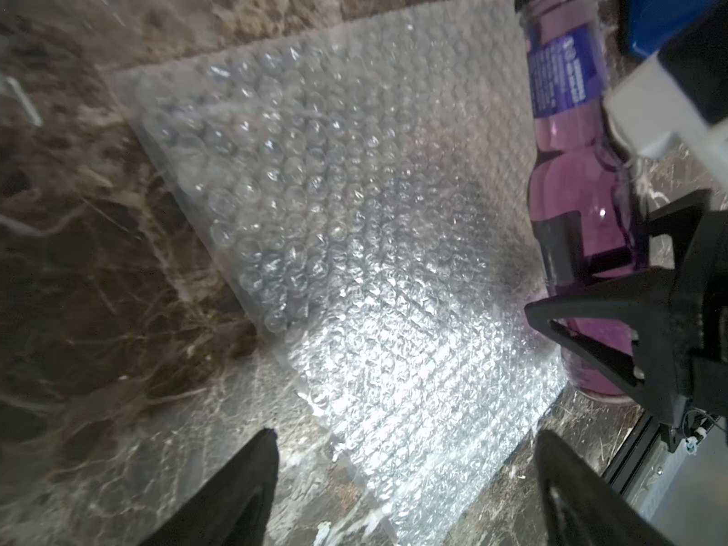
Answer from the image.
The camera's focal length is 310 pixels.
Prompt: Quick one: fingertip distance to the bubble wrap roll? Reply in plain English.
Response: About 11.9 centimetres from the bubble wrap roll.

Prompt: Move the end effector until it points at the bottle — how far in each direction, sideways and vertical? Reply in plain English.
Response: Move the gripper 8.3 centimetres right and 4.6 centimetres up.

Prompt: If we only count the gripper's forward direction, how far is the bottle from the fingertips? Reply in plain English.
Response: 7.6 centimetres along the approach axis.

